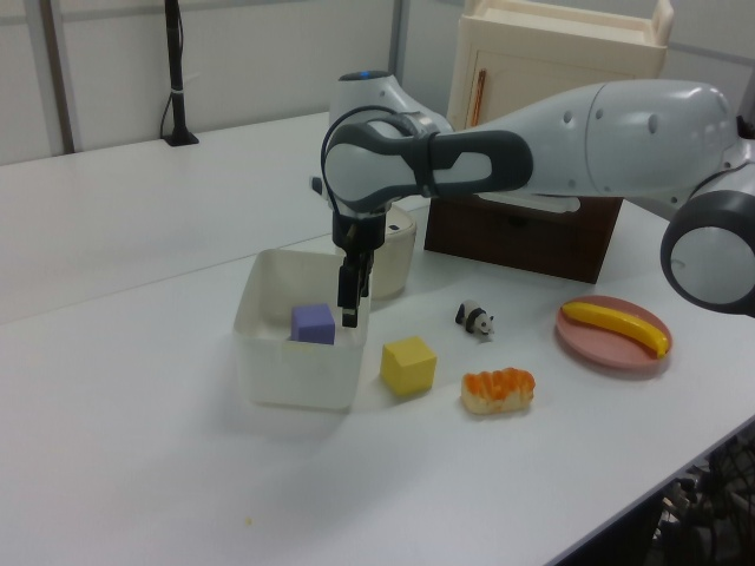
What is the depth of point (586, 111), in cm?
66.8
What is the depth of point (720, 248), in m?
0.57
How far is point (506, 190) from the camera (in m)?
0.72
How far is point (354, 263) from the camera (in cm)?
98.5
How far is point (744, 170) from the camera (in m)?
0.62
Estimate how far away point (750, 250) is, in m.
0.56
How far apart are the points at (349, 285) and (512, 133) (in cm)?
35.6
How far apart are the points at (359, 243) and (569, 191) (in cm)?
34.1
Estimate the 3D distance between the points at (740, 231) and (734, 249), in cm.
1.4
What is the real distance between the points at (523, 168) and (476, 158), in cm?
4.8
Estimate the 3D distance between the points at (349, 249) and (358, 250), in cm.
1.1
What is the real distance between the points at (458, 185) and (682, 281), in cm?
23.7
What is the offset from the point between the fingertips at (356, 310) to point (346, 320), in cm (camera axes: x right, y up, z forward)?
-1.3, -1.1, -5.6
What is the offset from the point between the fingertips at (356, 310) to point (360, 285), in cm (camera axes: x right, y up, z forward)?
0.7, 3.7, -6.7
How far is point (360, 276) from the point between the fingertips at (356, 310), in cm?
8.1
